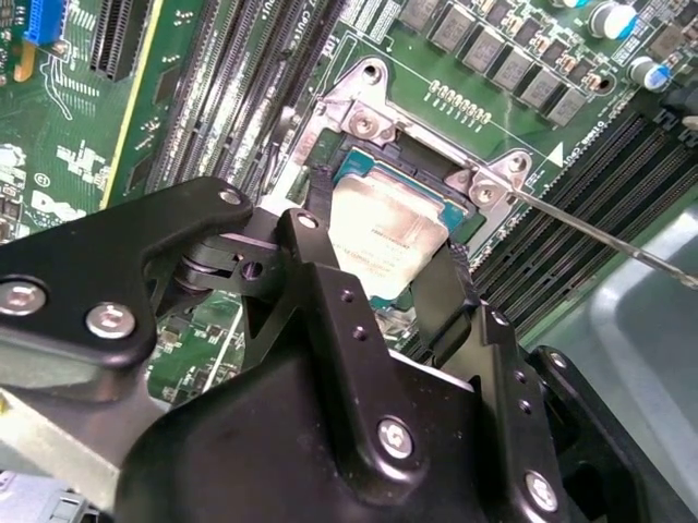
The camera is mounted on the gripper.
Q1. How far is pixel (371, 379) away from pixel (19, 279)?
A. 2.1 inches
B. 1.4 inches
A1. A

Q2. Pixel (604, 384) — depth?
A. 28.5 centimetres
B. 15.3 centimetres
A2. B

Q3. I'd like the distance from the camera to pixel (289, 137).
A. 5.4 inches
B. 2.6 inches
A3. A

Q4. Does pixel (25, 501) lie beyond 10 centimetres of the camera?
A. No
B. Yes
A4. B

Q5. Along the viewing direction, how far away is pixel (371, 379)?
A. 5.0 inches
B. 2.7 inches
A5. B

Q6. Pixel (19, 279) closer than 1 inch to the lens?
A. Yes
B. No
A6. B

